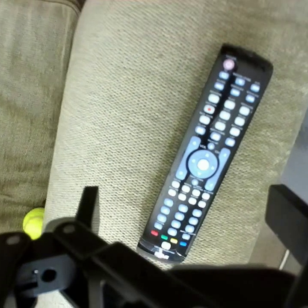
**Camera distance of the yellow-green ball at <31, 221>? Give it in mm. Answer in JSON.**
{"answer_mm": 609}

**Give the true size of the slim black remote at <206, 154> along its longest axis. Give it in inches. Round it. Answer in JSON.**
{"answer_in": 8}

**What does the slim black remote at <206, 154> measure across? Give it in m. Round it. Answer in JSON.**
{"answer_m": 0.05}

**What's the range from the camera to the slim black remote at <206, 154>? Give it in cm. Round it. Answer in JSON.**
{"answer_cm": 28}

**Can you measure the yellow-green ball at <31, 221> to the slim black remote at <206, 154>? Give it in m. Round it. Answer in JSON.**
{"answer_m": 0.44}

